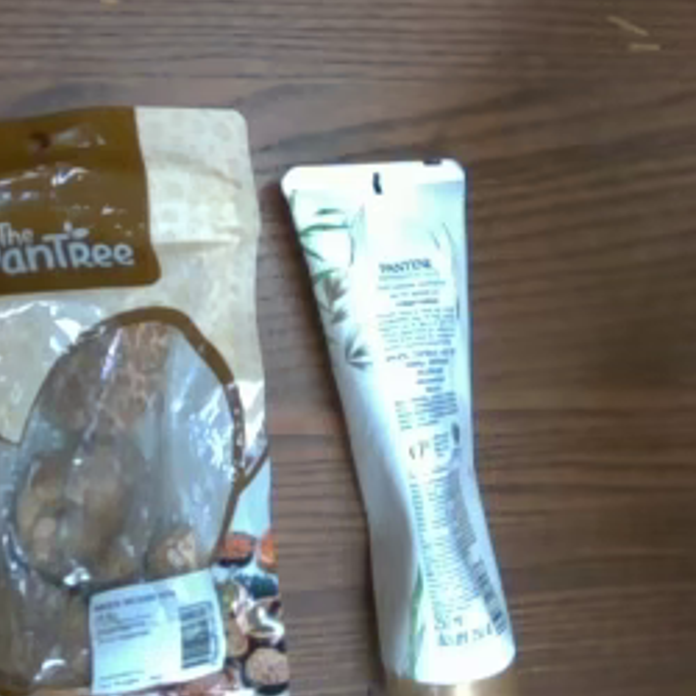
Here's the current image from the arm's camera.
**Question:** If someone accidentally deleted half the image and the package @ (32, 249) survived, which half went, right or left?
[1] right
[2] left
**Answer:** [1]

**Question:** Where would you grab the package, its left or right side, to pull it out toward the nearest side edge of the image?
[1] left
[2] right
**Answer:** [1]

